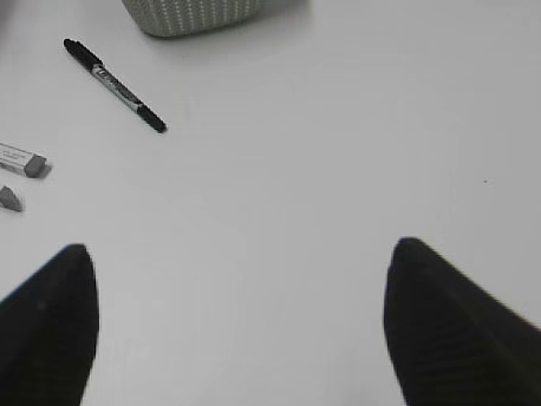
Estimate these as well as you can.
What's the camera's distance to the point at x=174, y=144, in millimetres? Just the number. 438
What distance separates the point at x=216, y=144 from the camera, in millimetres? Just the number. 437
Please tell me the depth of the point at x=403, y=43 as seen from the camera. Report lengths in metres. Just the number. 0.494
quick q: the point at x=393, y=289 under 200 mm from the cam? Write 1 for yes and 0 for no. 1
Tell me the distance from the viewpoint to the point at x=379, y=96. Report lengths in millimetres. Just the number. 460
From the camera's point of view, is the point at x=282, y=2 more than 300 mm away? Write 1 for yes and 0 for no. 1
